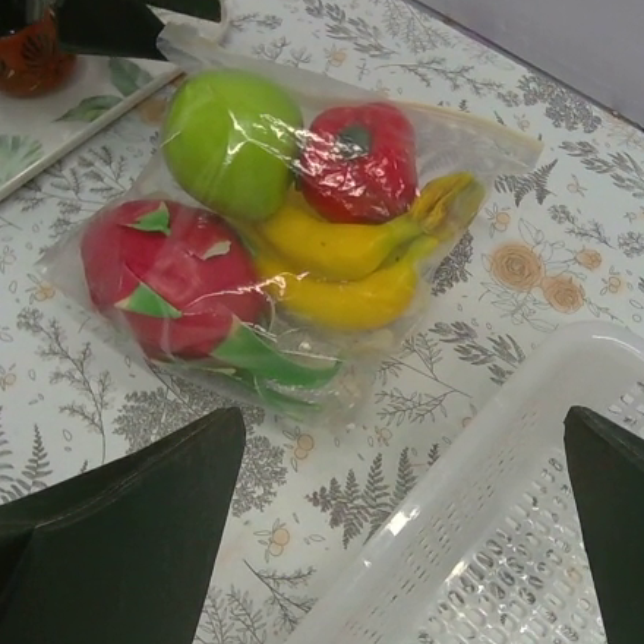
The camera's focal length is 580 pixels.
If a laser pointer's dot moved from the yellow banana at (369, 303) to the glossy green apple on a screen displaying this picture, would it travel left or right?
left
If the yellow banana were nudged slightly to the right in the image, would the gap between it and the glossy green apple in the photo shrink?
no
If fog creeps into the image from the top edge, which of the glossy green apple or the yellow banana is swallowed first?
the glossy green apple
